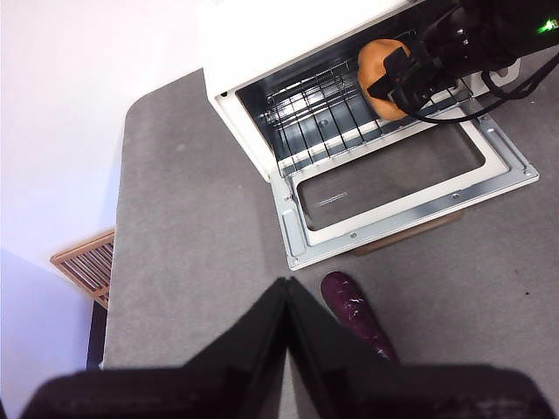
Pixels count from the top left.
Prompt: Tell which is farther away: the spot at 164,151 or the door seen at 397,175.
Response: spot at 164,151

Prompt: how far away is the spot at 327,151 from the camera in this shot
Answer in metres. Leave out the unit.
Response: 0.554

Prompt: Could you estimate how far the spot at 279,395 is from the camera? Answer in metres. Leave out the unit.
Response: 0.106

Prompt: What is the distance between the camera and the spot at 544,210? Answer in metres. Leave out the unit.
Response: 0.446

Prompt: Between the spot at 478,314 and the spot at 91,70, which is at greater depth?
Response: spot at 91,70

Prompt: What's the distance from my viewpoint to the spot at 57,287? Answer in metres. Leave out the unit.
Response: 1.304

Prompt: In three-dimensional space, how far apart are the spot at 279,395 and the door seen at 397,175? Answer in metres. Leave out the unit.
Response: 0.472

